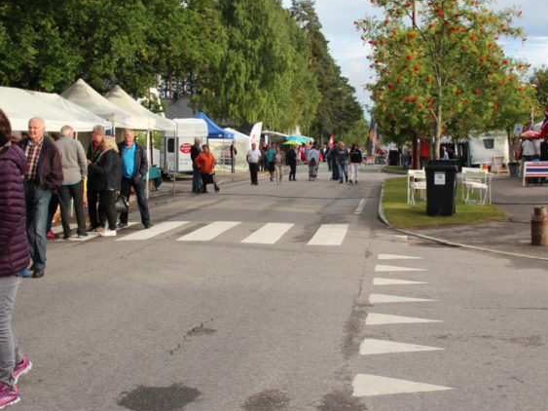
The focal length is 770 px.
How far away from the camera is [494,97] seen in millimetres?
19782

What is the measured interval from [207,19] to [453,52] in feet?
43.4

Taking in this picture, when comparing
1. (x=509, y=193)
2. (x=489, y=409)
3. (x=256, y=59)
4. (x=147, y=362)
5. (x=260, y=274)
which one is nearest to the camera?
(x=489, y=409)

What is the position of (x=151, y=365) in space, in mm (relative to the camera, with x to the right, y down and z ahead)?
(-891, 1165, 5683)

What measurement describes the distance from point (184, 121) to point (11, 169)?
29.2 metres

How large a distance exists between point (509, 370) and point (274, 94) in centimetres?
4467

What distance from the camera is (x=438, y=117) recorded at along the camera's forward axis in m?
19.6

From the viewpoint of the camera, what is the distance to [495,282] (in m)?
9.39

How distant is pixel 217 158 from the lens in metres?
44.7

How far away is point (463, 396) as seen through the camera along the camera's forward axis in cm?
499

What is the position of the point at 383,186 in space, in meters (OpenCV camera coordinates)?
(3.96, -0.69, 27.91)

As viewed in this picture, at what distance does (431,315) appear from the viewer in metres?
7.48

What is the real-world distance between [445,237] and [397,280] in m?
4.86

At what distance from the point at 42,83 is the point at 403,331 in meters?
14.8

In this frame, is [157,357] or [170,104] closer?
[157,357]

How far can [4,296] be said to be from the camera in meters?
4.72

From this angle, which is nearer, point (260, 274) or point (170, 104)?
point (260, 274)

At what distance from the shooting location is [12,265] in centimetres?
466

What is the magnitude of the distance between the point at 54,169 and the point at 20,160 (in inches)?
175

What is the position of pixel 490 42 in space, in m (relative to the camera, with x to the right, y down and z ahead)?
(5.33, -4.02, 18.79)

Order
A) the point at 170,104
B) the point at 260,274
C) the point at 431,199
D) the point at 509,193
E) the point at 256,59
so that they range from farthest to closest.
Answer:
the point at 170,104, the point at 256,59, the point at 509,193, the point at 431,199, the point at 260,274

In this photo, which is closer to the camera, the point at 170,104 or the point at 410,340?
the point at 410,340

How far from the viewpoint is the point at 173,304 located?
25.9 feet
